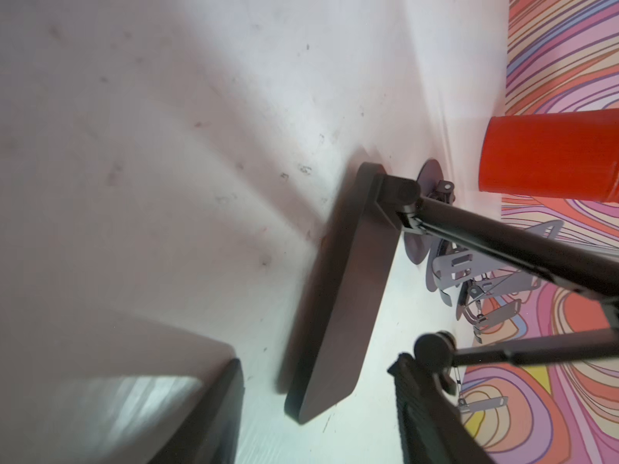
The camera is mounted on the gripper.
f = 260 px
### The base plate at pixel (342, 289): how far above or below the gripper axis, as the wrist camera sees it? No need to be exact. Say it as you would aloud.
Up: one centimetre

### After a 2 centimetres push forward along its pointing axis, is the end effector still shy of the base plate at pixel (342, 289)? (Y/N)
Y

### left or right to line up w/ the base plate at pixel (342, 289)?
Right

